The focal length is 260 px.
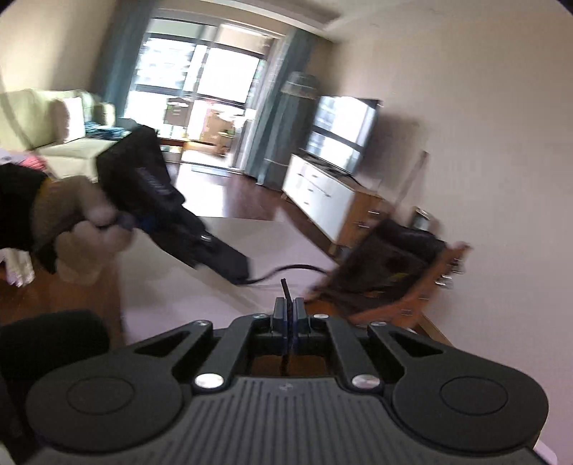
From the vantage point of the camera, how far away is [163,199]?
7.28 inches

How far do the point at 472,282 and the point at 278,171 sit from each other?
267.7 cm

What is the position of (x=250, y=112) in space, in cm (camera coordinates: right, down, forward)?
(-53.6, -198.6, 378.8)

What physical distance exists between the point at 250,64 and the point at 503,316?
16.508 ft

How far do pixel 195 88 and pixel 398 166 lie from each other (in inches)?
112.98

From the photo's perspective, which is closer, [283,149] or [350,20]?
[350,20]

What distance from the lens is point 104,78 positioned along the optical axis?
89.26 inches

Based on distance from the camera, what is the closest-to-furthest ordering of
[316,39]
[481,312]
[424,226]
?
[481,312] < [424,226] < [316,39]

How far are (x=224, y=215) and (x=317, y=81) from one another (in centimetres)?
218.3

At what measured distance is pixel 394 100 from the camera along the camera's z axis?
1.989 metres

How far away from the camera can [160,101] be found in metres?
3.204

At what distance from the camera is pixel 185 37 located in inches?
107.88

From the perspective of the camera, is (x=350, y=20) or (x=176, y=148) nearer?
(x=350, y=20)

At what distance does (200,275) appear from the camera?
366 mm

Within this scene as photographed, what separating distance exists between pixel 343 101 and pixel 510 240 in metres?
2.088

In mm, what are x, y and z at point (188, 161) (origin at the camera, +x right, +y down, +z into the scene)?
(-1378, -1124, 3513)

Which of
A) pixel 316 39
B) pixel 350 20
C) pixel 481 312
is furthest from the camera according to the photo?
pixel 316 39

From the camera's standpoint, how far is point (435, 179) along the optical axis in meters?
1.605

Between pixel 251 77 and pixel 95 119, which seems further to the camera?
pixel 251 77

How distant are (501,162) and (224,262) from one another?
1.672 m

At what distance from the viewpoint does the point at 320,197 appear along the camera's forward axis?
2390 mm

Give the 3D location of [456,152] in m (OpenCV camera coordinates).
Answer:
(1.142, -0.585, 1.438)

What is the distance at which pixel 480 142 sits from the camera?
1.257 m
